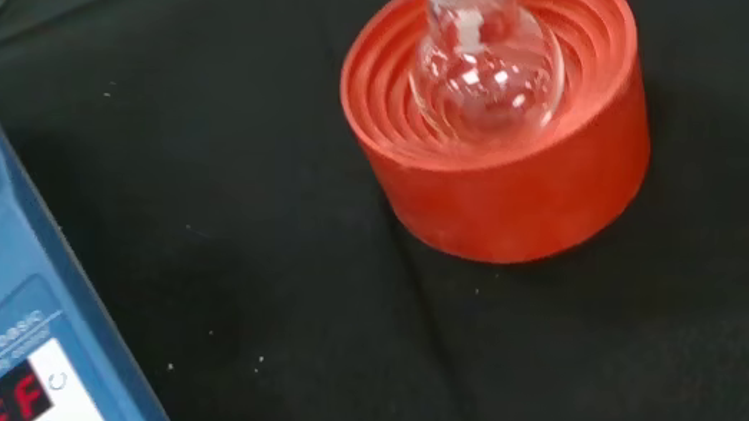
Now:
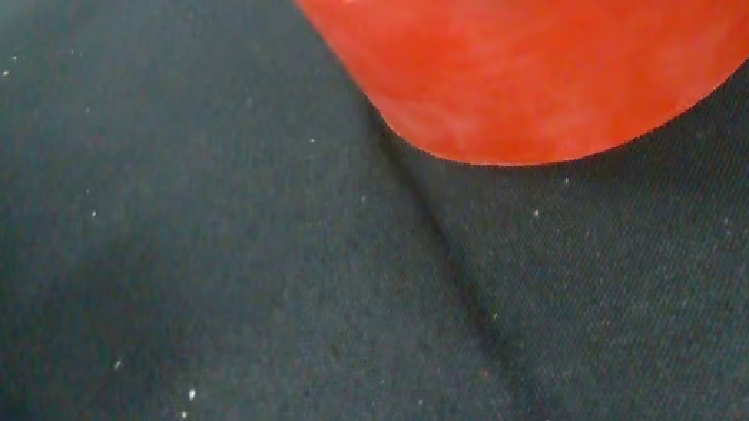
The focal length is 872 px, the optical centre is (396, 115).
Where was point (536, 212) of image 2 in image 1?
[477, 290]
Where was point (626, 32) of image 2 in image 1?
[542, 211]
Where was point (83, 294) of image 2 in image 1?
[185, 281]
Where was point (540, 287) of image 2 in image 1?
[473, 334]
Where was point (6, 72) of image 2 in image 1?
[107, 94]
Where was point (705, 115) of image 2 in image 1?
[577, 253]
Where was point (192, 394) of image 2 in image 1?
[261, 358]
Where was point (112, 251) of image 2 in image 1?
[204, 256]
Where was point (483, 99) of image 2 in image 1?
[460, 226]
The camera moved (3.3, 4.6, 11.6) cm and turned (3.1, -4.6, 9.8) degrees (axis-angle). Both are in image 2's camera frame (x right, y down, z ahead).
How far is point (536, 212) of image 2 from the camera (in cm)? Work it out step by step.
In image 1: (477, 290)
Lens distortion: small
With the camera's turn undone = (477, 290) rotated by (-3.1, 4.6, -9.8) degrees = (583, 319)
Shift in y = 319 − 212 = 107 px
Pixels from centre = 319 − 115 = 204 px
Depth = (focal length × move down − pixels from centre × move ahead) ÷ shift = (872 × 4.6 − 204 × 11.6) ÷ 107 = (4011.2 − 2366.4) ÷ 107 = 1644.8 ÷ 107 = 15.4 cm
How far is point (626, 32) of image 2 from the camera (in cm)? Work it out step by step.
In image 1: (542, 211)
Lens distortion: small
With the camera's turn undone = (542, 211) rotated by (-3.1, 4.6, -9.8) degrees = (635, 228)
Shift in y = 228 − 32 = 196 px
Pixels from centre = 228 − 115 = 113 px
Depth = (focal length × move down − pixels from centre × move ahead) ÷ shift = (872 × 4.6 − 113 × 11.6) ÷ 196 = (4011.2 − 1310.8) ÷ 196 = 2700.4 ÷ 196 = 13.8 cm
